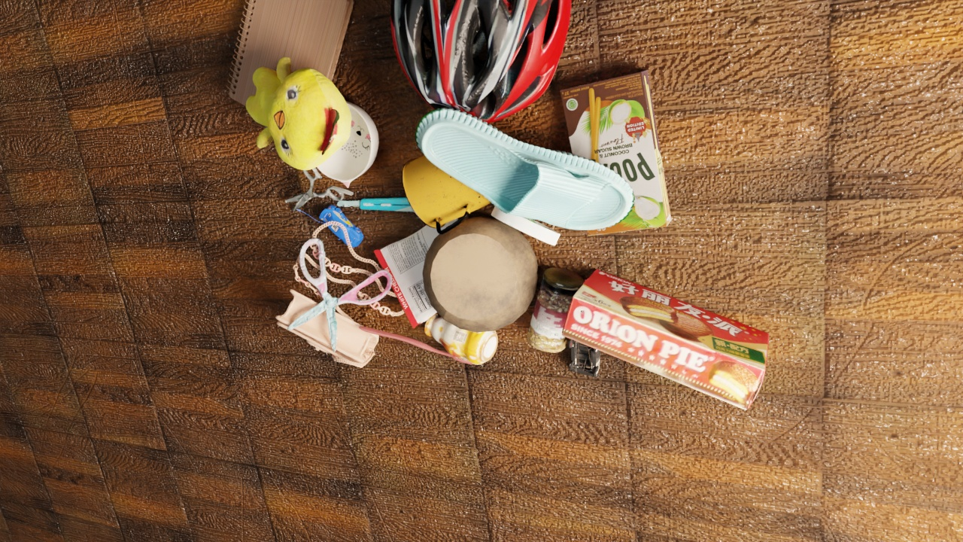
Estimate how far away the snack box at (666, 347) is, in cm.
86.0
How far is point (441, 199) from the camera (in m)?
0.871
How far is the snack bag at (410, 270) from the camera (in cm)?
101.2
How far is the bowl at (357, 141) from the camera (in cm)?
100.1
